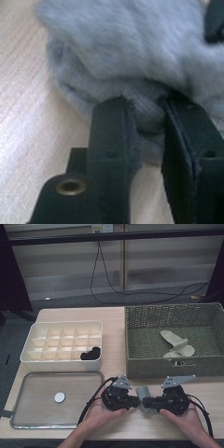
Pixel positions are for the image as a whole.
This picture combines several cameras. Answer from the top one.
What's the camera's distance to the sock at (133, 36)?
The sock at (133, 36) sits about 8.1cm away.

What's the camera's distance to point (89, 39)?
Point (89, 39) sits about 8.4cm away.

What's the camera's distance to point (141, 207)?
Point (141, 207) sits about 10.9cm away.

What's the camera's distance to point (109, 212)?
Point (109, 212) sits about 6.7cm away.

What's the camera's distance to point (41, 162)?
Point (41, 162) sits about 10.9cm away.

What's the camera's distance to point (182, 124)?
Point (182, 124) sits about 7.9cm away.

